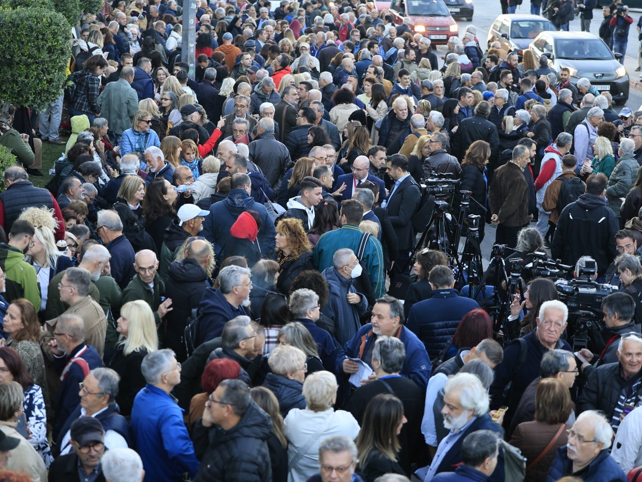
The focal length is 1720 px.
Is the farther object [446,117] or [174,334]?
[446,117]

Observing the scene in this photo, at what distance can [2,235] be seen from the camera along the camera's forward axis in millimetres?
15231

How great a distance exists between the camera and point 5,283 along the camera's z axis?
14.0 meters

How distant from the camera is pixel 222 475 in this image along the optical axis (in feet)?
32.1

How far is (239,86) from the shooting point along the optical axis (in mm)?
25103

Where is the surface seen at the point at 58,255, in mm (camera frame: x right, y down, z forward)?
(-2315, 129, 15157)

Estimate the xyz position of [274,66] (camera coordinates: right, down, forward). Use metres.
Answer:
(-0.85, -3.18, 31.33)

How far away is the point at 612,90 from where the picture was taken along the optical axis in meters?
42.0

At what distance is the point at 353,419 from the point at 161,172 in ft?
30.8

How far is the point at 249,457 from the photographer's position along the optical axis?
9769mm

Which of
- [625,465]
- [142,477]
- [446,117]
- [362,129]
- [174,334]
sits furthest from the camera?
[446,117]

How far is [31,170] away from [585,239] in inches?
424

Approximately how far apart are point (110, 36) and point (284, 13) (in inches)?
665

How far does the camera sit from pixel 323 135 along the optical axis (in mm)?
22188

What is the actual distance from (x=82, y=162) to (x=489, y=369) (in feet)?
29.7

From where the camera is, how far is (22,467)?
10005mm

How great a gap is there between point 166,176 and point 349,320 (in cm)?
542

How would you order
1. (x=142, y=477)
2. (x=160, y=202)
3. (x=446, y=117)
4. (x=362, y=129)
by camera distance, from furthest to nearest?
(x=446, y=117), (x=362, y=129), (x=160, y=202), (x=142, y=477)

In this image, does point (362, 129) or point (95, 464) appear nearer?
point (95, 464)

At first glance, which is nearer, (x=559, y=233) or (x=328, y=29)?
(x=559, y=233)

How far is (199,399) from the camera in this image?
11162 millimetres

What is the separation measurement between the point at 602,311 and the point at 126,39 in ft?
77.5

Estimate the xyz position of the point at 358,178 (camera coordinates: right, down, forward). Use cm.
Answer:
(43, -72, 1997)
